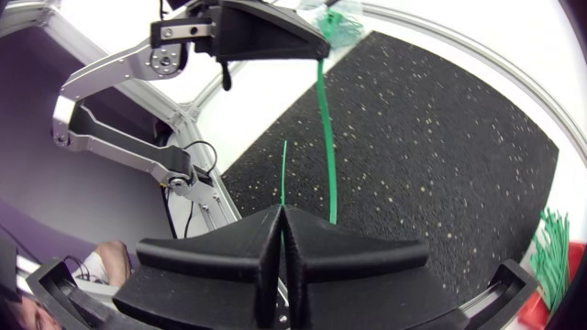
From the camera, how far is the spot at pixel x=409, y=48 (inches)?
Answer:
15.8 inches.
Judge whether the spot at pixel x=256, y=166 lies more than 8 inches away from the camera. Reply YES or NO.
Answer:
YES.
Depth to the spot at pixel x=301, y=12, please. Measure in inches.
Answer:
14.8 inches.
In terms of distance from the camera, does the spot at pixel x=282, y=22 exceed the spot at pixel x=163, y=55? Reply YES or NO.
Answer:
NO.
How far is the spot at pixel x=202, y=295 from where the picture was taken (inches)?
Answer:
1.3 inches.
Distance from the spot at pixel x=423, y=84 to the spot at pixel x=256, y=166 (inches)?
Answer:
16.3 inches.
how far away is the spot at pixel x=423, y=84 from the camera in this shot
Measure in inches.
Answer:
13.8 inches.
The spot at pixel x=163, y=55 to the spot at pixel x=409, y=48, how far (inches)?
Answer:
20.4 inches.
